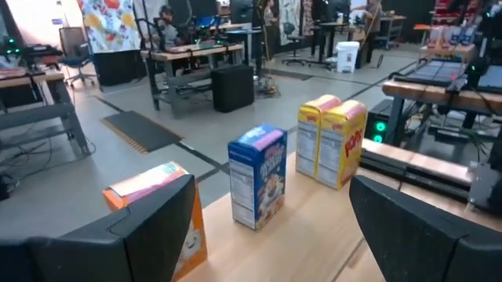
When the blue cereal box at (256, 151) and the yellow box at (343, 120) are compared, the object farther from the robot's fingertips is the yellow box.
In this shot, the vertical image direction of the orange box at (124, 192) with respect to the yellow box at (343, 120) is down.
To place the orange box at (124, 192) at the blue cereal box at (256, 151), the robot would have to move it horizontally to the right in the image.
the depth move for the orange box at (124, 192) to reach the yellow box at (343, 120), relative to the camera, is farther
